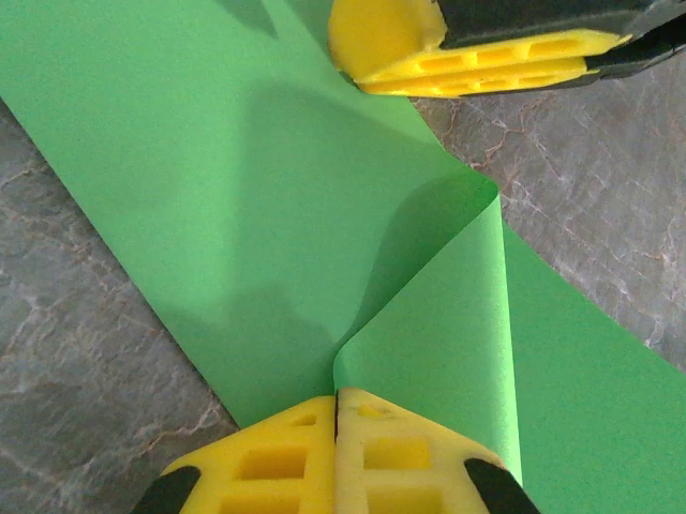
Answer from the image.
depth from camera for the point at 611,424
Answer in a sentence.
In this image, the depth of the point at 611,424 is roughly 12.4 centimetres.
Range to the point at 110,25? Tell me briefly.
The point at 110,25 sits 10.0 centimetres from the camera.
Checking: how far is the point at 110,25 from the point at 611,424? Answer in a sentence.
The segment joining the point at 110,25 and the point at 611,424 has a length of 17.4 centimetres.
